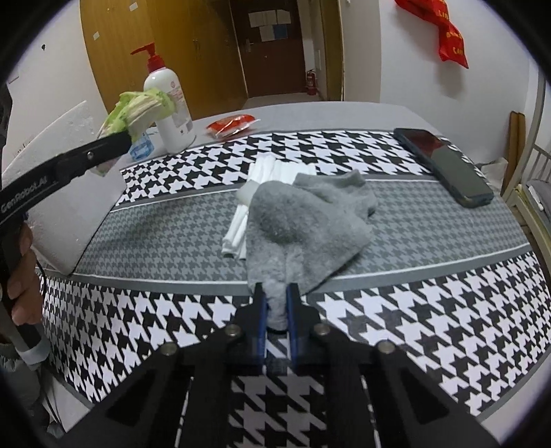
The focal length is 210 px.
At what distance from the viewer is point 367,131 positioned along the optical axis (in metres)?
0.27

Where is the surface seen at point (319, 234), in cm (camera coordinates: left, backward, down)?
(-2.7, -12.9, 0.0)

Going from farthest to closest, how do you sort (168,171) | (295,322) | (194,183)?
(168,171)
(194,183)
(295,322)

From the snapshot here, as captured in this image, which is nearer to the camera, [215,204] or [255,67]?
[215,204]

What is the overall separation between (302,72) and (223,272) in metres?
3.84

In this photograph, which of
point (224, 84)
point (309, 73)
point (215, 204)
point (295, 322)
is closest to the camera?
point (295, 322)

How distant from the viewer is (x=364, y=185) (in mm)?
174

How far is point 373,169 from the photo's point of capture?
0.680 feet

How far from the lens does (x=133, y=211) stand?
22.0 centimetres

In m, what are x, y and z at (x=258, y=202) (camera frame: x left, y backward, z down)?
(0.012, -0.138, -0.021)

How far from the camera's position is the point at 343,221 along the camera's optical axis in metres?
0.13

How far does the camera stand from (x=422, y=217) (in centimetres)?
15.7

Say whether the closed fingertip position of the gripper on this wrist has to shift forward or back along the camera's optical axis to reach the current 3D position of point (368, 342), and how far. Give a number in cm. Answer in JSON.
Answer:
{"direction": "back", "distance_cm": 2.4}

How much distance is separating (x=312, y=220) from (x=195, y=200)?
13.6 centimetres

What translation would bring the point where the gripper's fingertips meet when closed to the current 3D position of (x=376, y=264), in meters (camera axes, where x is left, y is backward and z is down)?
(-0.070, -0.008, -0.015)

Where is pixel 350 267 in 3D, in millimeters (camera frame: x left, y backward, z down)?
(-51, -139, 23)

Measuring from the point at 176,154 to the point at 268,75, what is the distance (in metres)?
3.61

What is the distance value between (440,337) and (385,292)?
54 mm

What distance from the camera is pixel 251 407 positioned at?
0.293 ft

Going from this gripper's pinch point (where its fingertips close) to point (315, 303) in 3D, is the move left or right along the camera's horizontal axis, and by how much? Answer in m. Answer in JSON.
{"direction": "right", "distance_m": 0.024}

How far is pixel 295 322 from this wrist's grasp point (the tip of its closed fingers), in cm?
4.1

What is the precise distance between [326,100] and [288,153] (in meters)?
2.75

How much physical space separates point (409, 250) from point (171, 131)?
342 mm

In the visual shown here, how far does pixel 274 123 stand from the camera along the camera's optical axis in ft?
1.03

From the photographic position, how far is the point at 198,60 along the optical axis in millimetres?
1293

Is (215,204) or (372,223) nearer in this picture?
(372,223)
